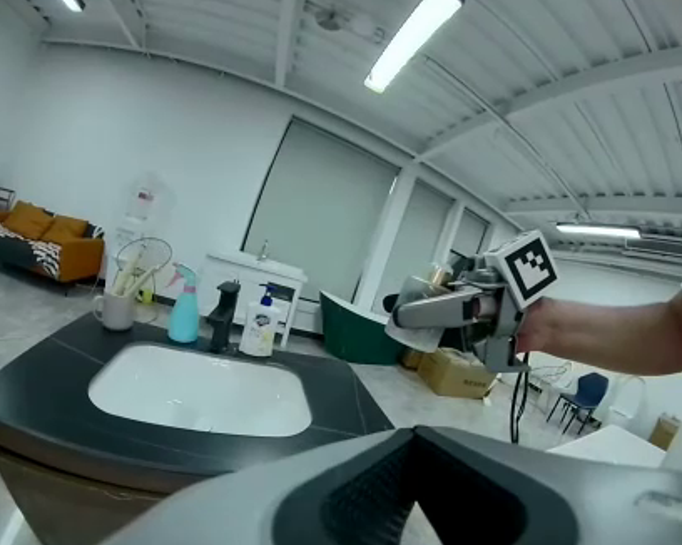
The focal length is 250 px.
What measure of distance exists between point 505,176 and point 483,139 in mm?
804

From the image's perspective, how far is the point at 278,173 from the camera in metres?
3.164

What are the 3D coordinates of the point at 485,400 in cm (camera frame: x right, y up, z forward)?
(175.6, -159.2, 252.7)

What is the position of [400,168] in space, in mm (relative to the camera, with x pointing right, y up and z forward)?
(788, 1503, 3446)

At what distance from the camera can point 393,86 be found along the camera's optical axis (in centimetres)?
232.0

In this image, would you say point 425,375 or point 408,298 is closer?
point 408,298

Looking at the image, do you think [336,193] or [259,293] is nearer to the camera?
[259,293]

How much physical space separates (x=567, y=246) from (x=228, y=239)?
17.939 feet

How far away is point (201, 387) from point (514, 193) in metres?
4.225

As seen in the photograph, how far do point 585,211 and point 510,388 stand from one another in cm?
290.1

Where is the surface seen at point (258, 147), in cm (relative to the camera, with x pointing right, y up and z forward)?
(-102.1, 148.5, 298.1)

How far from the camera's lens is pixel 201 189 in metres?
2.866

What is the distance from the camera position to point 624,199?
67.11 inches

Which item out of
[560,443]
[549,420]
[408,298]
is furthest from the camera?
[549,420]

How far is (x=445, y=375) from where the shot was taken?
7.993 ft

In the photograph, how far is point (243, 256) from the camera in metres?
2.969

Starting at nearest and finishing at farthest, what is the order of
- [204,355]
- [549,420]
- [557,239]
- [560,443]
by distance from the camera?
[204,355], [560,443], [549,420], [557,239]

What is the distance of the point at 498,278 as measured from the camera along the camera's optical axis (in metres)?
0.237

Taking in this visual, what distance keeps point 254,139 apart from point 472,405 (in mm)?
4027

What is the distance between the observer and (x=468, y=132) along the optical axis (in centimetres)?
221.2

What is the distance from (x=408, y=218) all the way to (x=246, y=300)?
2.437 meters

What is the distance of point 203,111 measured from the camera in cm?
274.8
